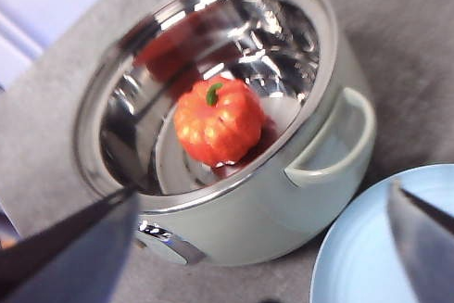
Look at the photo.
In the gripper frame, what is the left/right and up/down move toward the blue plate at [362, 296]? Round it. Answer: right 3 inches / down 7 inches
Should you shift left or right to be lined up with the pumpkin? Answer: left
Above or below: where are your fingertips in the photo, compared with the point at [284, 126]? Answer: below
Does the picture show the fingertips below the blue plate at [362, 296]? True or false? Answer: false
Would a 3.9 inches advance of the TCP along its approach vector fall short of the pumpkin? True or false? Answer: true
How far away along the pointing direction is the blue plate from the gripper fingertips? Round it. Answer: approximately 5 inches
